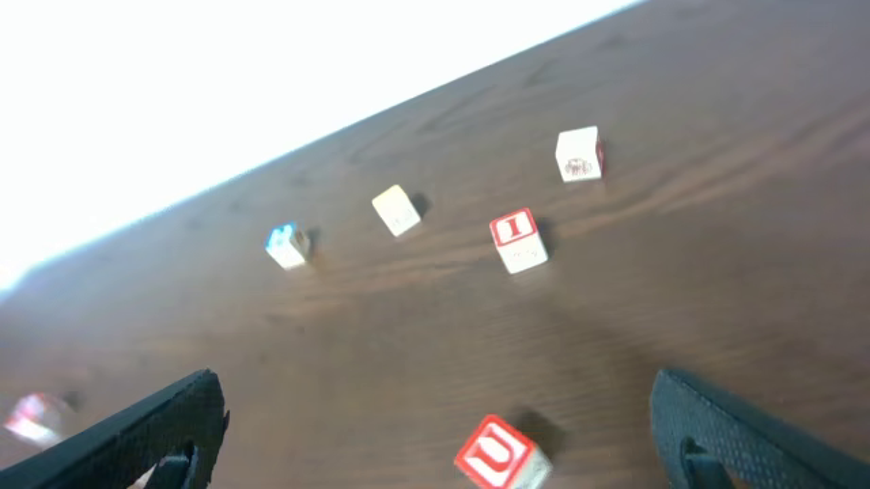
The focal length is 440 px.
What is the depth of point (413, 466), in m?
0.258
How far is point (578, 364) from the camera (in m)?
0.257
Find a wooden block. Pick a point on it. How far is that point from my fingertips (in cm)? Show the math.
Where the fingertips would meet: pixel (430, 404), depth ≈ 9.5 cm
Wooden block: pixel (578, 147), depth ≈ 34.2 cm
Forward = object depth - fingertip depth = 34.2 - 9.5 = 24.7 cm
Right of the fingertips ≈ 11.5 cm
Down from the fingertips ≈ -10.9 cm
Distance = sqrt(forward^2 + right^2 + down^2) = sqrt(24.7^2 + 11.5^2 + (-10.9)^2) = 29.3 cm
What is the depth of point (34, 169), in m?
0.740
